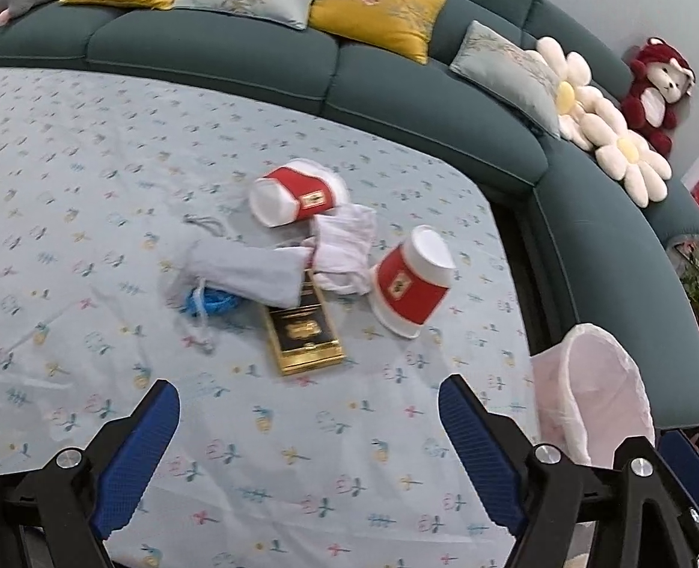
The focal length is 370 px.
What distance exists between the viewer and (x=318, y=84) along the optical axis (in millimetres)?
840

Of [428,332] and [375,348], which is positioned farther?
[428,332]

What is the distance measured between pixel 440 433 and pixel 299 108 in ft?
2.75

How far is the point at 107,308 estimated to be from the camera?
0.838 ft

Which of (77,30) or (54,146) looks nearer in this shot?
(54,146)

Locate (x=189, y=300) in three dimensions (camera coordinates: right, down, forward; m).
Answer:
(-0.129, 0.014, 0.281)

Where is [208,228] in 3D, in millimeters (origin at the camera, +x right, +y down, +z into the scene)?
(-137, -55, 341)

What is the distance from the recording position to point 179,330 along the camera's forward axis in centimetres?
27.2

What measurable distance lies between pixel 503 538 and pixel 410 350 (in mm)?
208

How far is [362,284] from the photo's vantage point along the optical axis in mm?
347

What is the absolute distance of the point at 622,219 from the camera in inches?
36.42

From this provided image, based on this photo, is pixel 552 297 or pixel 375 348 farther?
pixel 552 297

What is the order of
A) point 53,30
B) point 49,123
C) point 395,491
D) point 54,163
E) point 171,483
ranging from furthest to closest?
point 53,30
point 49,123
point 54,163
point 395,491
point 171,483

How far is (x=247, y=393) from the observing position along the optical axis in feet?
0.87

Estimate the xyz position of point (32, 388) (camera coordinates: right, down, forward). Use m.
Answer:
(-0.233, 0.081, 0.193)

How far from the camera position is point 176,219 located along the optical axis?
334mm

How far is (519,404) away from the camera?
1.145ft

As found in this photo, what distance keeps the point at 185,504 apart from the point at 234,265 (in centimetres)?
19.1

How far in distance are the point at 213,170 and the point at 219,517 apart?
1.162 feet

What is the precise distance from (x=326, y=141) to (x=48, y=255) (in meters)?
0.39

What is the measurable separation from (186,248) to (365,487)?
259 mm

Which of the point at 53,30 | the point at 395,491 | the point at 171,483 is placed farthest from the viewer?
the point at 53,30

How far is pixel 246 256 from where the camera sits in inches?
12.01
